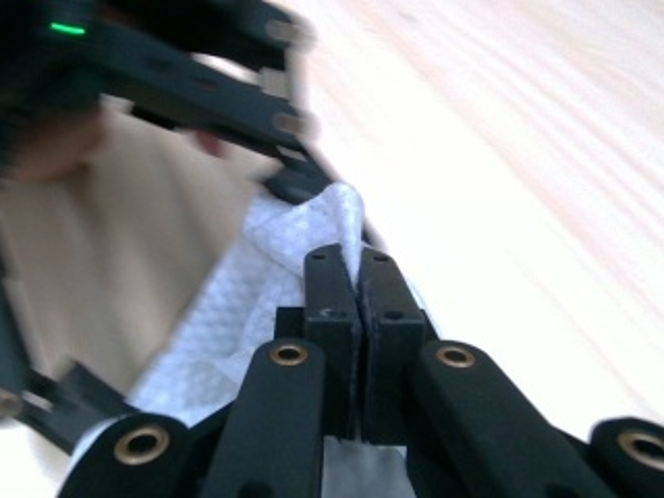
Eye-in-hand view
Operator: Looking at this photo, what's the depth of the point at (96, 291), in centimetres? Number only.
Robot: 14.9
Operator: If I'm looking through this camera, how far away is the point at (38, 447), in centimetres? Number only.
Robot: 12.3
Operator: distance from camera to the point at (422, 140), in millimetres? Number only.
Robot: 204
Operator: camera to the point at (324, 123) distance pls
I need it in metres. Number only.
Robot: 0.203
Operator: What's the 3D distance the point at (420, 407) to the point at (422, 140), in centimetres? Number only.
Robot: 15.5
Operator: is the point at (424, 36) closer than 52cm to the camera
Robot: yes
